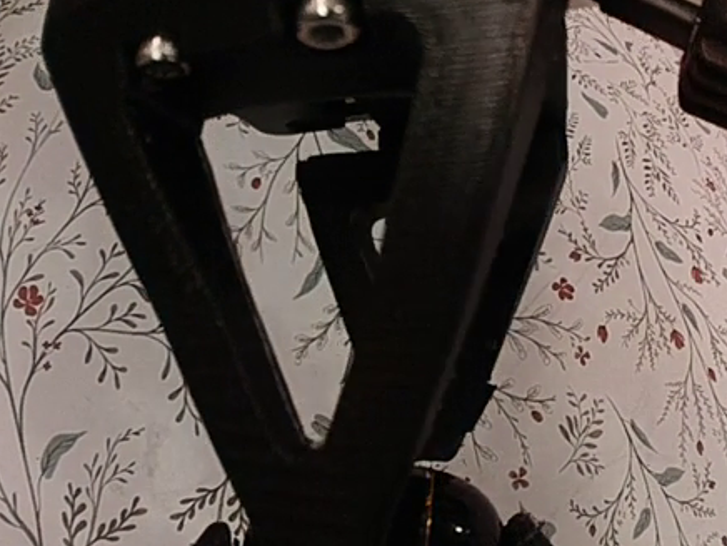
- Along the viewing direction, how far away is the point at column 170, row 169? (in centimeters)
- Somewhere near 6.7 cm.
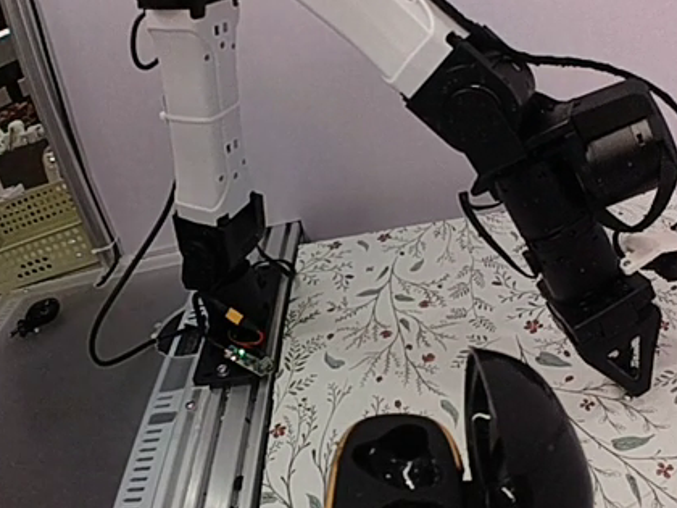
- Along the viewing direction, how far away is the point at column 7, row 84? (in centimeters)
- Somewhere near 75.4 cm.
